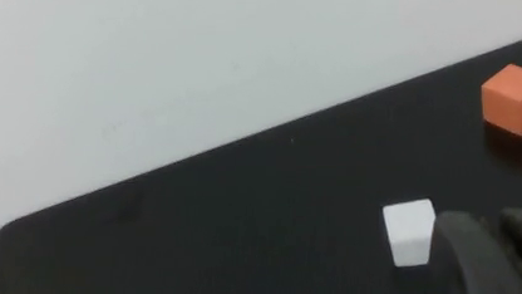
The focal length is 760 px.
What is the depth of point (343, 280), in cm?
53.4
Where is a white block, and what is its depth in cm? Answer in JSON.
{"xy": [409, 221], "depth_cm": 52.8}
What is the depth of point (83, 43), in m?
0.610
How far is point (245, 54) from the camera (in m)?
0.654
